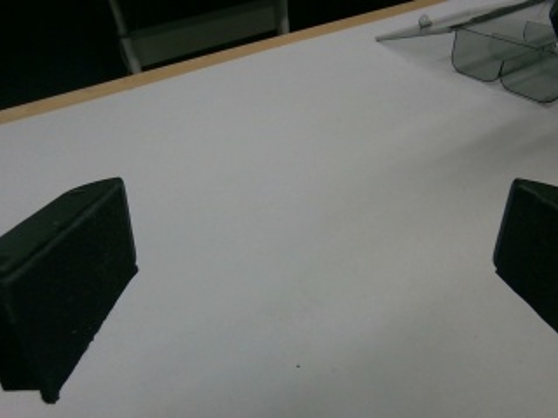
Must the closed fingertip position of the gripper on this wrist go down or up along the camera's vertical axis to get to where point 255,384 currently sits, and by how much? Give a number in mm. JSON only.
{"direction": "down", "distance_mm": 82}

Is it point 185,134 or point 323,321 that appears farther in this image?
point 185,134

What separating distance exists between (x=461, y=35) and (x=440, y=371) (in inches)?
13.95

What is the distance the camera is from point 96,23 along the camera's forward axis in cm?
157.7

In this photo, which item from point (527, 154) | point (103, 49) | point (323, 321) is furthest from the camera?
point (103, 49)

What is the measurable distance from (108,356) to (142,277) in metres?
0.052

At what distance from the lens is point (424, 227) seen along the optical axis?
24.7 cm

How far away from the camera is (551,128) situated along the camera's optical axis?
31.9 cm

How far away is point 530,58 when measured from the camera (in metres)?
0.340

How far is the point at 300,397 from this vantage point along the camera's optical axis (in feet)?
0.570

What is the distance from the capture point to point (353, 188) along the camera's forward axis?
0.931 ft

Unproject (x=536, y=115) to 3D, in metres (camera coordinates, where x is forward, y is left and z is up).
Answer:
(0.337, -0.234, 0.085)

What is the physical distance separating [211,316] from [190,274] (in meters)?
0.035

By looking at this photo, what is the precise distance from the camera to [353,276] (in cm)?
22.3

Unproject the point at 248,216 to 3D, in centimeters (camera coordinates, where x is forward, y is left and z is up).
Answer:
(27.2, 2.2, -0.6)

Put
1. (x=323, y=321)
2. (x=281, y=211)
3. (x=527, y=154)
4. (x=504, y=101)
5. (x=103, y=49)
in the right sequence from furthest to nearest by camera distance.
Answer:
(x=103, y=49) > (x=504, y=101) > (x=527, y=154) > (x=281, y=211) > (x=323, y=321)

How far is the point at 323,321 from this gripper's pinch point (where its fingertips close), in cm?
10.9

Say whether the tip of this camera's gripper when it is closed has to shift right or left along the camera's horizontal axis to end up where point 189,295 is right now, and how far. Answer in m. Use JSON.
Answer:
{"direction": "left", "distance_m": 0.065}

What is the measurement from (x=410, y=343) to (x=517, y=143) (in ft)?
0.702

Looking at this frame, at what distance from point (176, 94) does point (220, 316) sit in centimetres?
31.2

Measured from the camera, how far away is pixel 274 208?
0.275 metres

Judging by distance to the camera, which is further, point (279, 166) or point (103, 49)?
point (103, 49)

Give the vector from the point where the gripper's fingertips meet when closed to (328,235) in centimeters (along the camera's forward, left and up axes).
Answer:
(13.8, -2.1, -1.6)

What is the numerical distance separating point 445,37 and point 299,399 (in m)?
0.509

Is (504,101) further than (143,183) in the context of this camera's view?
Yes

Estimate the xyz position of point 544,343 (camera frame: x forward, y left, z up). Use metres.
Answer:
(0.180, -0.130, -0.066)

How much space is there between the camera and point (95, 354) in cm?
20.1
